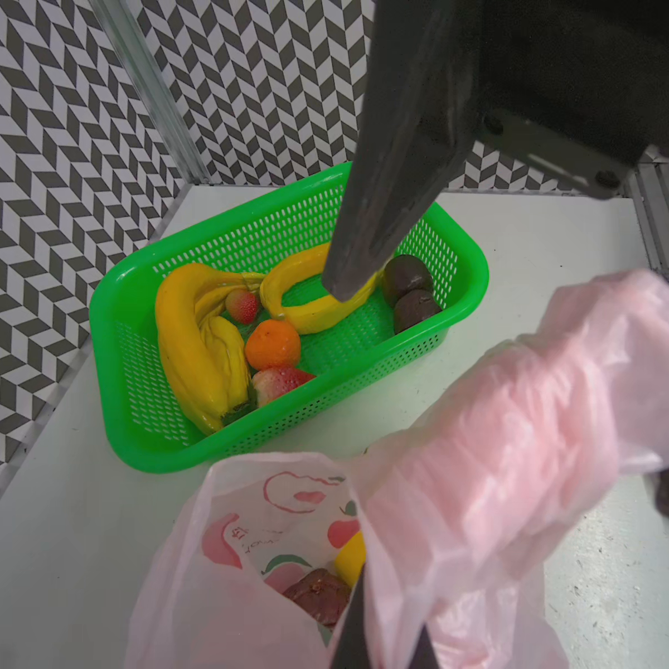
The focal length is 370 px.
* **the green basket near (123,301) separation from fingertips:** 42.9 centimeters
